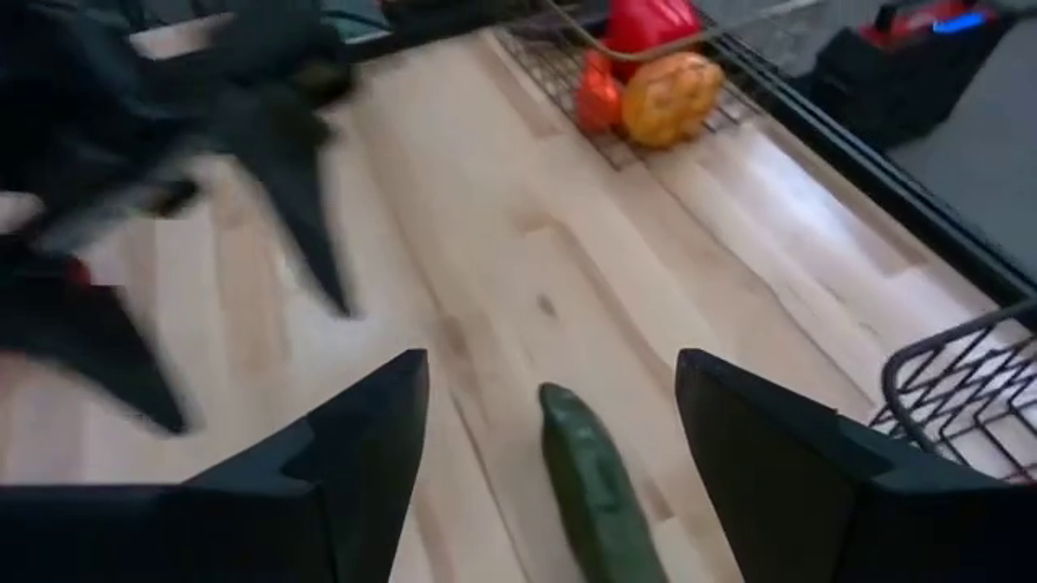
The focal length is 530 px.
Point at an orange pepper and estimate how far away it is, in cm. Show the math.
Position in the image: (600, 94)
Endpoints: (577, 91), (621, 91)
Size in pixels = 621 - 577 = 44 px
Physical size ~ 3.8 cm
Depth = focal length * physical size / size in pixels = 530 * 3.8 / 44 = 45.8 cm
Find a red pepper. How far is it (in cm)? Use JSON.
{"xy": [650, 23], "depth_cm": 45.8}
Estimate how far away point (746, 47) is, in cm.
51.3
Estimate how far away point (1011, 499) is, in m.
0.043
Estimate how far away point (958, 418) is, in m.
0.310
